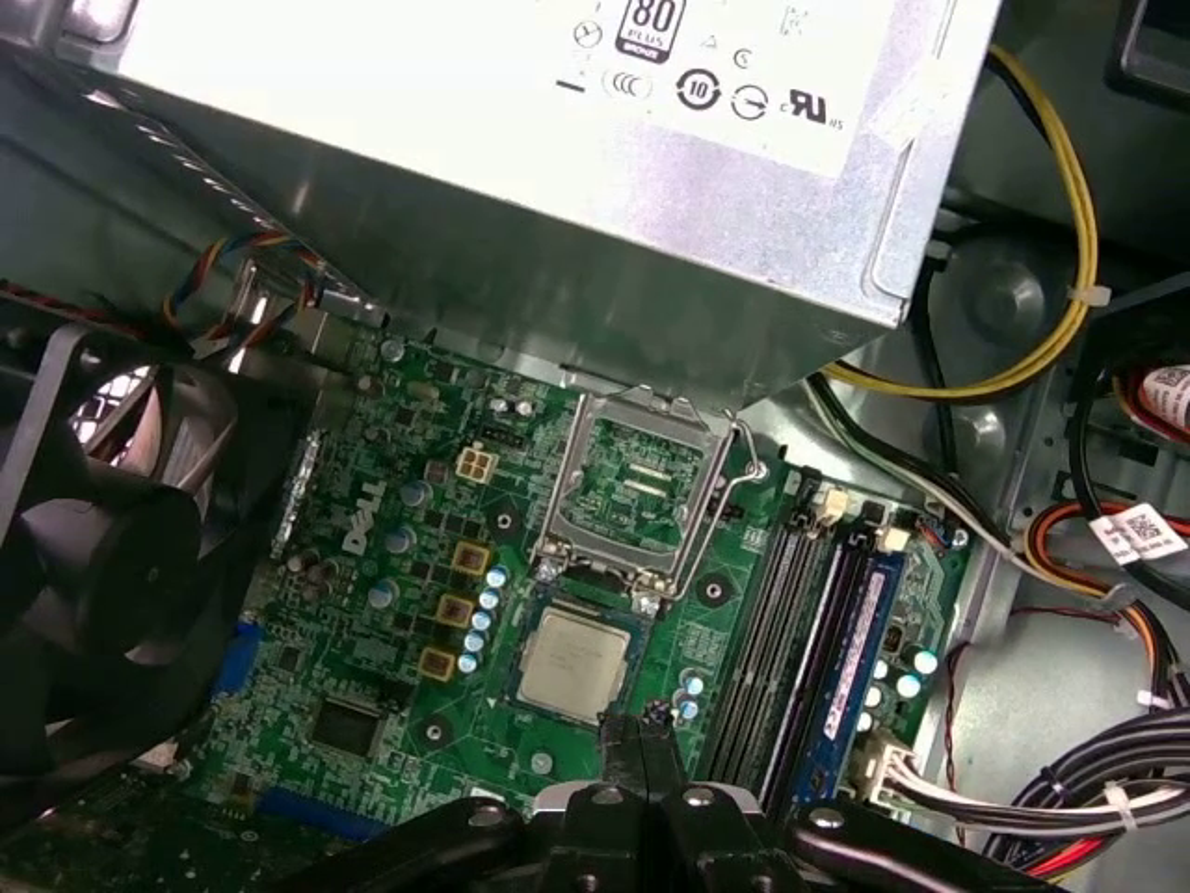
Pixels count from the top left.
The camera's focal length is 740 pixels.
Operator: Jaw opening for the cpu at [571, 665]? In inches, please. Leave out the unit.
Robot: 1.3
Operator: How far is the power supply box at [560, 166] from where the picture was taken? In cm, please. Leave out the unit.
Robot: 11.5
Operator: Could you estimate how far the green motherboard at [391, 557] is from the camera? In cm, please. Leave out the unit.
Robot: 25.3
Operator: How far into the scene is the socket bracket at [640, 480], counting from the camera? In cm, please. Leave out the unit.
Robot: 25.5
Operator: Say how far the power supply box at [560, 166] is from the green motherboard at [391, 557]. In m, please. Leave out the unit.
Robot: 0.173
